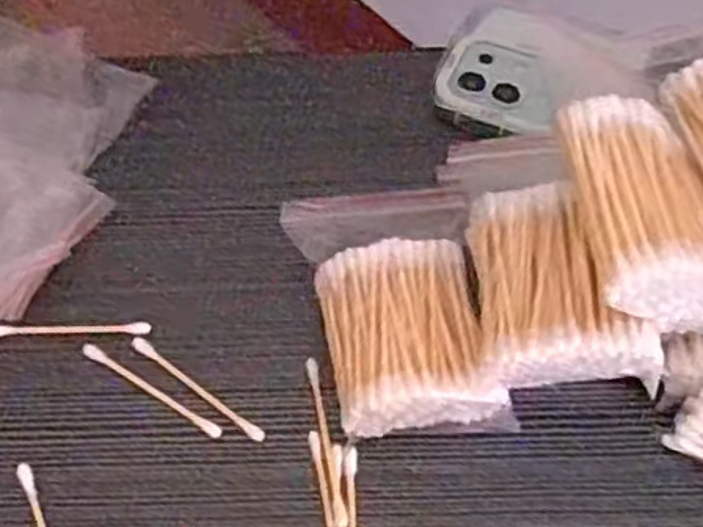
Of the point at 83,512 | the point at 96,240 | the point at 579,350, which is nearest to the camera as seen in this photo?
the point at 579,350

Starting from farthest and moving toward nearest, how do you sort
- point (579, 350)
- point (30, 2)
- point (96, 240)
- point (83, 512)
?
point (30, 2), point (96, 240), point (83, 512), point (579, 350)

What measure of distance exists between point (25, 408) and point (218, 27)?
87.5cm

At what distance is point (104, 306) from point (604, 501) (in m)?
0.220

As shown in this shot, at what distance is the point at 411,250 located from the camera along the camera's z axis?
36.2 cm

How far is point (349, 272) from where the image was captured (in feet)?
1.176

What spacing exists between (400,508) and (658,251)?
141mm

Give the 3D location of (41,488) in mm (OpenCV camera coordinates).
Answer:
(-121, 88, 344)

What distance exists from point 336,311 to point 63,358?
0.118m

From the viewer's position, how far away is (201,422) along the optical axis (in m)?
0.357

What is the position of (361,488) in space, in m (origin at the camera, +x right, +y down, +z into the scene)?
(0.004, 0.088, 0.350)

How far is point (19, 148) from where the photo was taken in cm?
42.6

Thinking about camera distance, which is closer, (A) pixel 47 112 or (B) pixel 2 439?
(B) pixel 2 439

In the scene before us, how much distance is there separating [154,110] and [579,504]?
0.264m

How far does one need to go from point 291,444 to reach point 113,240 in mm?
126

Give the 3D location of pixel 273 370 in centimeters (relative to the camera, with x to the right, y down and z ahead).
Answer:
(-3.3, 4.6, 38.0)

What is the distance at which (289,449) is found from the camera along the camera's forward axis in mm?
357

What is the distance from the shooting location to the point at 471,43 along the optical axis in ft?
1.466

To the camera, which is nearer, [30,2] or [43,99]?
[43,99]

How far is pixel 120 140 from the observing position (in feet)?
1.400

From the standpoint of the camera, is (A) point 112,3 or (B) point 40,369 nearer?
(B) point 40,369

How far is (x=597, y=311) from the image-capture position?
12.29 inches

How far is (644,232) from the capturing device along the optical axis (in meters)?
0.285
